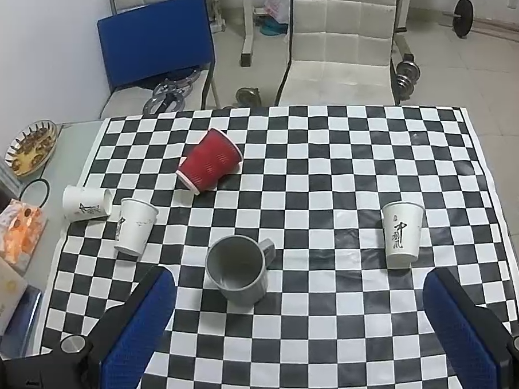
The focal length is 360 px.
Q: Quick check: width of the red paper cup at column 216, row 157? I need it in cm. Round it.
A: 7 cm
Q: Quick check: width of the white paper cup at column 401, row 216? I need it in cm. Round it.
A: 6 cm
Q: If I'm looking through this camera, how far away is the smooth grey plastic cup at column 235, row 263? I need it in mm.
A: 518 mm
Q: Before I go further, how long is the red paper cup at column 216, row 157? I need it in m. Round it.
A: 0.11 m
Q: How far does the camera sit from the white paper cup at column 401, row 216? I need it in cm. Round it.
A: 56 cm
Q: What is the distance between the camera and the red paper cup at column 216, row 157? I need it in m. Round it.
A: 0.63 m
